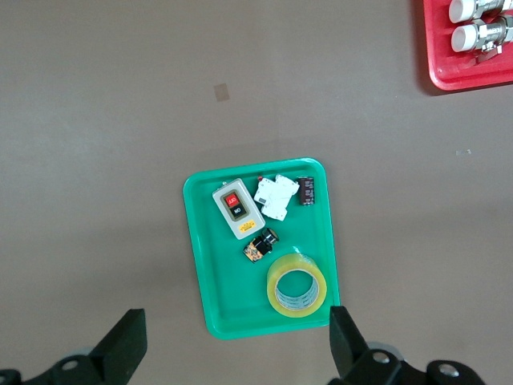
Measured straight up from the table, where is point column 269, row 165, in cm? 1.6 cm
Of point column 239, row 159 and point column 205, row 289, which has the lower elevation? point column 239, row 159
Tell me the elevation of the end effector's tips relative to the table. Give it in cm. 43.8 cm
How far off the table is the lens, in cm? 59.3 cm
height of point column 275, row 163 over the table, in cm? 1.6 cm
